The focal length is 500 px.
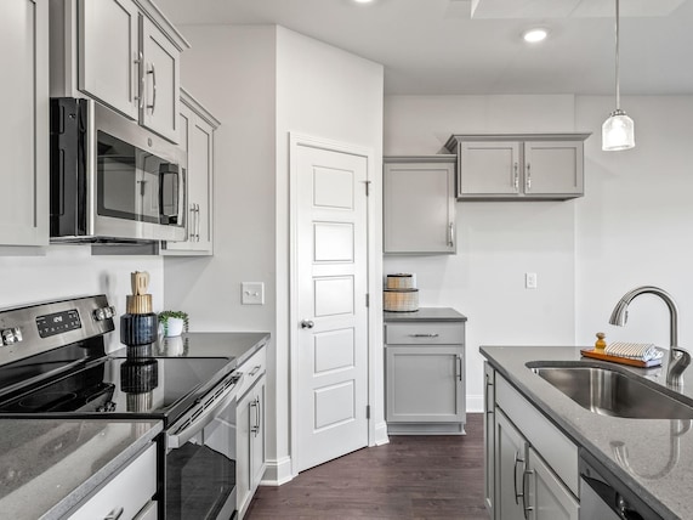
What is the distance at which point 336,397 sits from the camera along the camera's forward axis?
3164 mm

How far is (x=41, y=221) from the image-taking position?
4.28ft

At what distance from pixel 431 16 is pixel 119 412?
2.57m

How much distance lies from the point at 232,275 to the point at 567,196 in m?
2.64

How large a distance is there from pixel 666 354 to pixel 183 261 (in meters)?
2.48

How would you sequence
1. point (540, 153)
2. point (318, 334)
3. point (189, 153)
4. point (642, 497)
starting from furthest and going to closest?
point (540, 153), point (318, 334), point (189, 153), point (642, 497)

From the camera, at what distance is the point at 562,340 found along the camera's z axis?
4.15m

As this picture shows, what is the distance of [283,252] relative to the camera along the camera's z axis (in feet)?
9.54

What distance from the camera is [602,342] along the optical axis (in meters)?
2.04

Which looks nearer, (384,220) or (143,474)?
(143,474)

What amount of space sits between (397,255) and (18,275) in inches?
114

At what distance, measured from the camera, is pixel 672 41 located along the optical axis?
3.19 m

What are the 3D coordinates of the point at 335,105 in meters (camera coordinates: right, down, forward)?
(-0.07, -0.99, 3.20)

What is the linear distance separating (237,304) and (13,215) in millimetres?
1737

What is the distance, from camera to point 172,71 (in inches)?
82.3

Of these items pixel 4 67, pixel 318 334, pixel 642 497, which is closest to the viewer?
pixel 642 497

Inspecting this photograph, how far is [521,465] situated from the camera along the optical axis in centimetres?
175

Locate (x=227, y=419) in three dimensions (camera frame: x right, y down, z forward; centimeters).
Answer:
(-48, 64, 199)

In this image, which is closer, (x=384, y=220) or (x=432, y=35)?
(x=432, y=35)

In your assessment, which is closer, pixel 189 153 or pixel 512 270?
pixel 189 153

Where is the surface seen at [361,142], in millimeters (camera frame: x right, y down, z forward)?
(98, -785, 3340)

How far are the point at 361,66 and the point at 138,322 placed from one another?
2204 millimetres

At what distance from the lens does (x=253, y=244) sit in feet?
9.52
